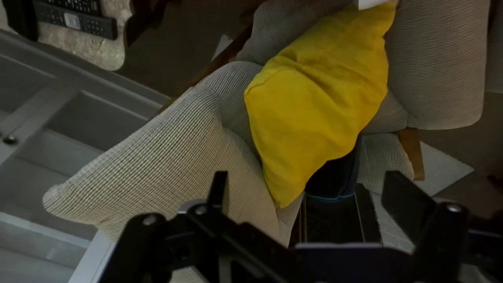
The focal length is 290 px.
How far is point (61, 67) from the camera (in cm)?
118.9
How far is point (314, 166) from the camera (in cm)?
63.8
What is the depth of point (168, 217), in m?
0.512
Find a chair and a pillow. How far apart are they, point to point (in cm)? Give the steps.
Chair: pixel (188, 153), depth ≈ 49.0 cm
Pillow: pixel (318, 94), depth ≈ 48.6 cm
Gap in the image plane ≈ 24.2 cm
Depth gap = 49.0 − 48.6 = 0.4 cm
Straight-line distance = √(gap in the image plane² + depth gap²) = √(24.2² + 0.4²) = 24.2 cm
